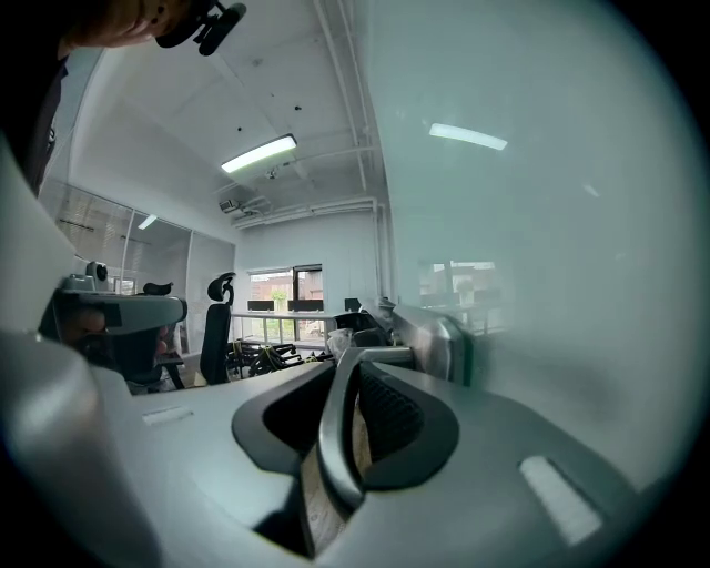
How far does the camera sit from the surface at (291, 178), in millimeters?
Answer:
The depth is 3300 mm.
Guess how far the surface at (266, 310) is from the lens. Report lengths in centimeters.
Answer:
Looks like 355.9 cm.
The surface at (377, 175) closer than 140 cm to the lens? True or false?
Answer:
False.
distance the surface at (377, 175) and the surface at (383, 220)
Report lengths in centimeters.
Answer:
It comes to 94.8 cm.
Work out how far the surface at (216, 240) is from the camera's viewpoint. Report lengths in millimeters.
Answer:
Somewhere near 3187 mm.
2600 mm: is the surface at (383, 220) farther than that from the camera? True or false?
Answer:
True.
